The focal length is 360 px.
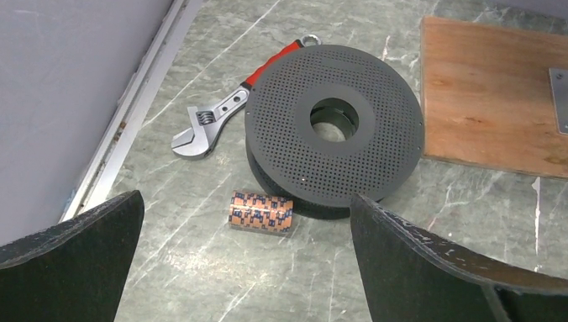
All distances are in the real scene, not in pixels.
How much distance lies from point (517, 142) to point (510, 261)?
15.0 centimetres

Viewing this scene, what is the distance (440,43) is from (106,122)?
479 mm

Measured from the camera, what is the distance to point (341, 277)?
0.412 meters

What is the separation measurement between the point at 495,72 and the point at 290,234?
36.1 cm

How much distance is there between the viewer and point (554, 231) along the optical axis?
45.2cm

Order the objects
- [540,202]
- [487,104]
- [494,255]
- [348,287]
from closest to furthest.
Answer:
[348,287] < [494,255] < [540,202] < [487,104]

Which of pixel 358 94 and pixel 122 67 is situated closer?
pixel 358 94

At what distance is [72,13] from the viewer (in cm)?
36.0

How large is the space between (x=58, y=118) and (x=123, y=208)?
0.330 metres

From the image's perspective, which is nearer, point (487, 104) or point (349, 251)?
point (349, 251)

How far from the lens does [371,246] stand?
123mm

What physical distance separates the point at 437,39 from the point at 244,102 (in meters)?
0.292

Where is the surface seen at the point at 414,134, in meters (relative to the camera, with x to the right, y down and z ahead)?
(0.142, -0.029, 0.407)

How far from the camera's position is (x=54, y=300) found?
0.083 meters

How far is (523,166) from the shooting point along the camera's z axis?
1.533 ft

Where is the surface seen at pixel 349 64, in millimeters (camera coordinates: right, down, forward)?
(77, -114, 433)

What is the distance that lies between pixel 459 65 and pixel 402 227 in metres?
0.479

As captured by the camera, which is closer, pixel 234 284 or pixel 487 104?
pixel 234 284

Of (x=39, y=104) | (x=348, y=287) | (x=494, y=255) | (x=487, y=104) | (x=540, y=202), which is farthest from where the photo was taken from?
(x=487, y=104)

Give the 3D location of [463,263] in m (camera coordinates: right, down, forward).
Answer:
(0.039, 0.023, 0.082)

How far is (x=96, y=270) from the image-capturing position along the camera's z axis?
0.104 metres

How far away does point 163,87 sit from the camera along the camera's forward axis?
47.8 cm

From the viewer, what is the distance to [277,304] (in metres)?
0.395
